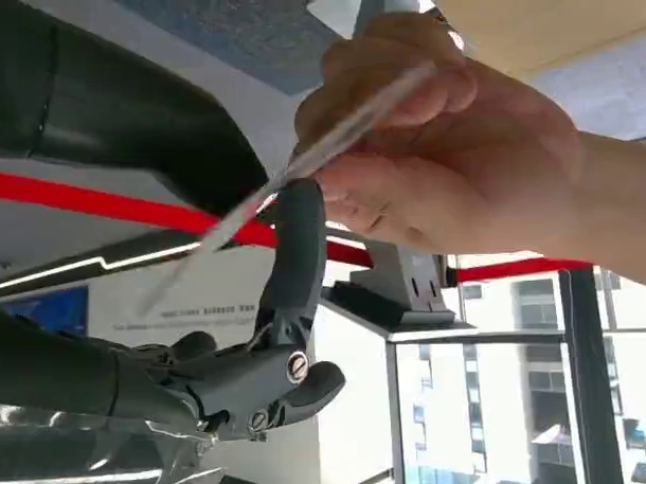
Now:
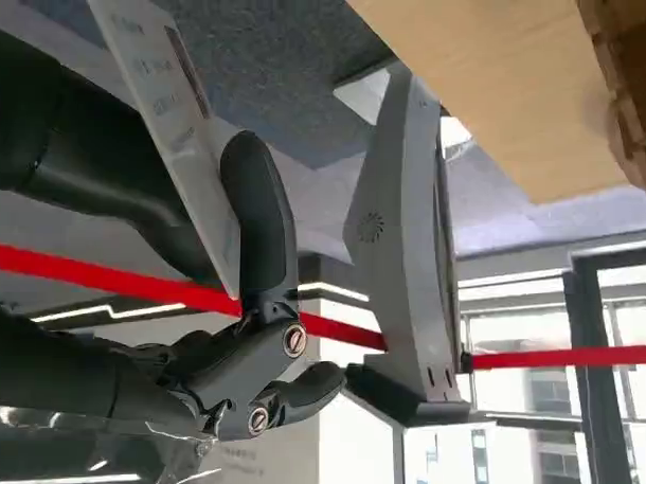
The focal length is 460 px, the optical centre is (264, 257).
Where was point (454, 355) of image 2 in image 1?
[439, 270]
